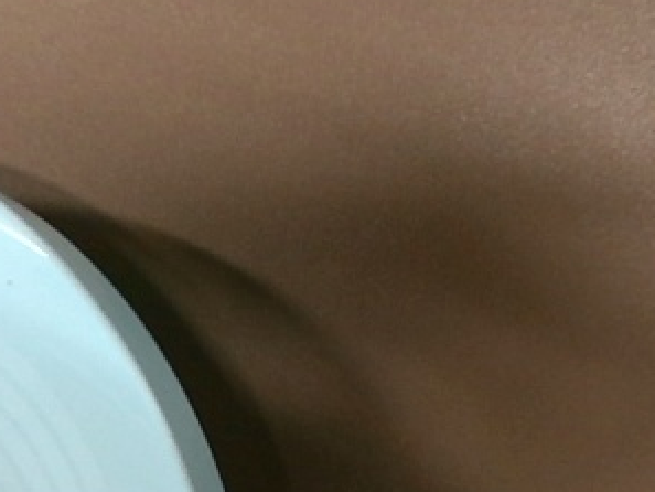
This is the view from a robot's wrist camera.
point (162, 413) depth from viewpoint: 13.9 cm
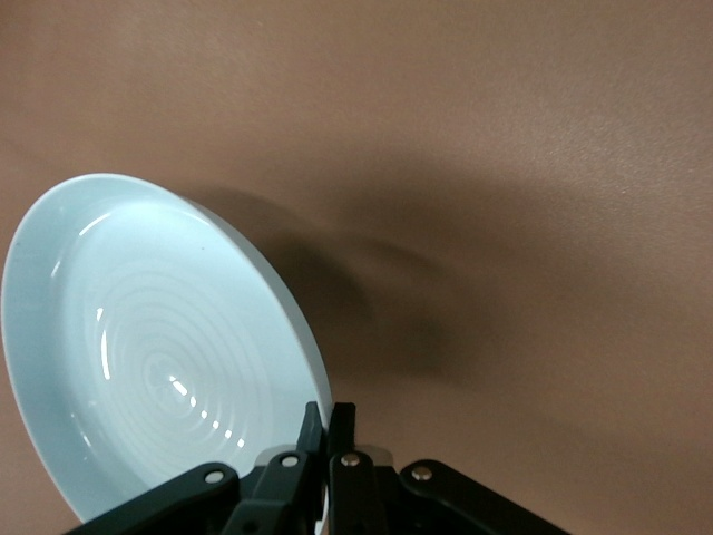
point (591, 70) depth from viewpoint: 17.2 cm
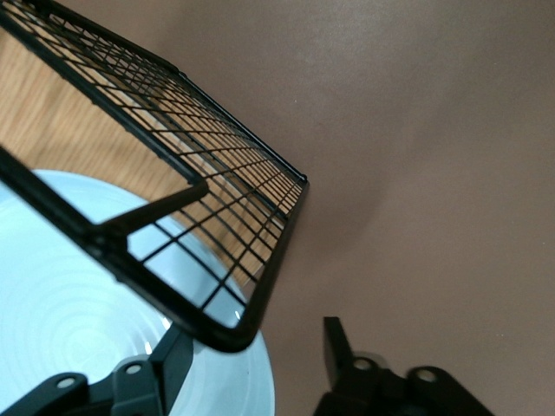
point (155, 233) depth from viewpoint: 13.8 cm
